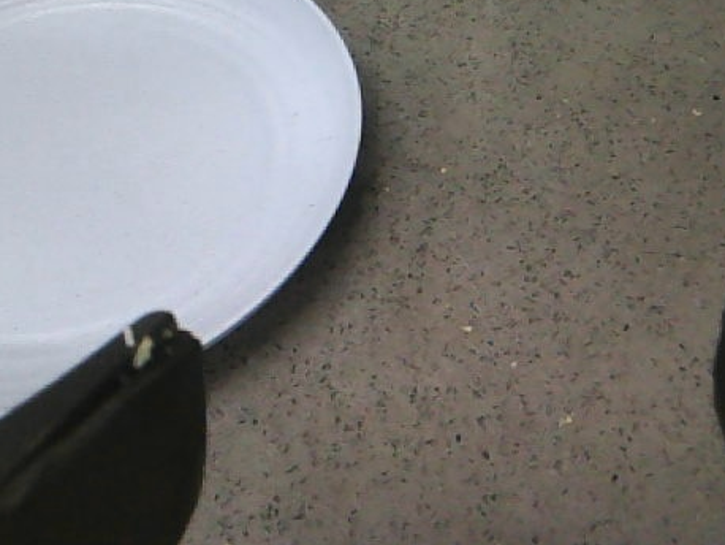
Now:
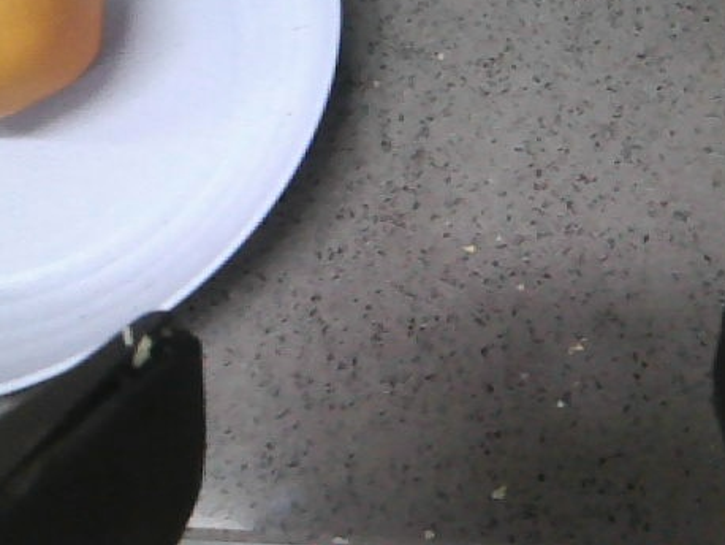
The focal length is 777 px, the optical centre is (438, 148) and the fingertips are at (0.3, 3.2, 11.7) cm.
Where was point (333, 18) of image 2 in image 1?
[354, 128]
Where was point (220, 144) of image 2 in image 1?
[249, 230]
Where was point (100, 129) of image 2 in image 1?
[146, 213]
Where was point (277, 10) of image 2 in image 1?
[305, 126]
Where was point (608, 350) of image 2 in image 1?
[595, 425]
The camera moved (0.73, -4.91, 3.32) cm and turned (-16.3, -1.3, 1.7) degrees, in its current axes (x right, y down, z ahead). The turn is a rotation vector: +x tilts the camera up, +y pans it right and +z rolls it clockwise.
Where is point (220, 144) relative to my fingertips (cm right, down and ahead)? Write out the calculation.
Match in image 1: (249, 230)
Lens distortion: small
Corrected for the turn = (249, 230) rotated by (16.3, 1.3, -1.7) degrees = (265, 13)
Disparity in y = 13 - 144 = -131 px
Pixels from centre = 13 - 148 = -135 px
Depth = (focal length * move down - pixels from centre * move ahead) / disparity = (777 * (-4.91) - (-135) * 3.32) / (-131) = (-3815.07 - (-448.2)) / (-131) = -3366.87 / (-131) = 25.7 cm
Right of the camera = (x - centre x) * depth / focal length = (220 - 438) * 25.7 / 777 = -7.2 cm
Down from the camera = (y - centre y) * depth / focal length = (144 - 148) * 25.7 / 777 = -0.1 cm
From the fingertips = (right, down, depth) - fingertips = (-7.2, -0.1, 25.7) - (0.3, 3.2, 11.7) = (-7.5, -3.3, 14.0) cm
Between the fingers? no
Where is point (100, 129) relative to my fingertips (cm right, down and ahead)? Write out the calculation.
Match in image 1: (146, 213)
Lens distortion: small
Corrected for the turn = (146, 213) rotated by (16.3, 1.3, -1.7) degrees = (160, -1)
Disparity in y = -1 - 129 = -130 px
Pixels from centre = -1 - 148 = -149 px
Depth = (focal length * move down - pixels from centre * move ahead) / disparity = (777 * (-4.91) - (-149) * 3.32) / (-130) = (-3815.07 - (-494.68)) / (-130) = -3320.39 / (-130) = 25.5 cm
Right of the camera = (x - centre x) * depth / focal length = (100 - 438) * 25.5 / 777 = -11.1 cm
Down from the camera = (y - centre y) * depth / focal length = (129 - 148) * 25.5 / 777 = -0.6 cm
From the fingertips = (right, down, depth) - fingertips = (-11.1, -0.6, 25.5) - (0.3, 3.2, 11.7) = (-11.4, -3.8, 13.8) cm
Between the fingers? no
